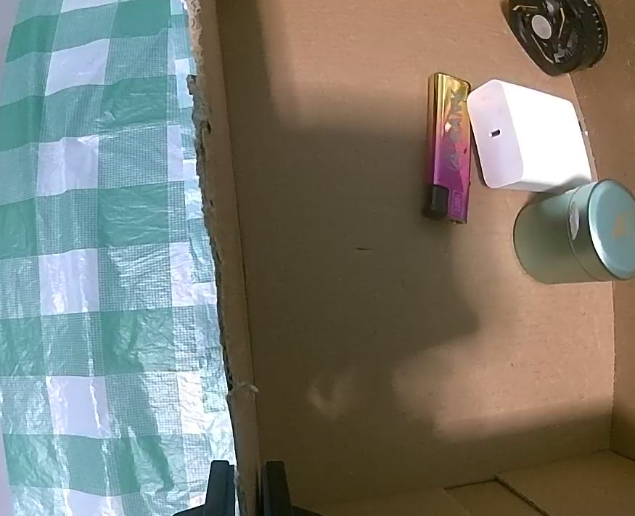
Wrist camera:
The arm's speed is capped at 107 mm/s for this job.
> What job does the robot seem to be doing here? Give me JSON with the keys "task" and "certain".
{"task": "possibly picking up or sorting small items in a cardboard box", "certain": false}
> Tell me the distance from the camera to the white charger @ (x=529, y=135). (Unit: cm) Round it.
In this image, the depth of the white charger @ (x=529, y=135) is roughly 19 cm.
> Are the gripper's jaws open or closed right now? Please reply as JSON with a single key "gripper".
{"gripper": "mostly closed, with a narrow gap between the jaw tips"}
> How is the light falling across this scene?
The light is uneven, with a broad soft shadow over much of the cardboard and brighter patches elsewhere.
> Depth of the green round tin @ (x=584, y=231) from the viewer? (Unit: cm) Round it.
The green round tin @ (x=584, y=231) has a depth from the camera of 17 cm.
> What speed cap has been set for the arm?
107 mm/s
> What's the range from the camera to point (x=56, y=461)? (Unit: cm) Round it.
The range from the camera to point (x=56, y=461) is 17 cm.
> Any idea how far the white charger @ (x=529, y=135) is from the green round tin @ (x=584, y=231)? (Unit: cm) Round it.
Measured point to point, the white charger @ (x=529, y=135) and the green round tin @ (x=584, y=231) are 5 cm apart.
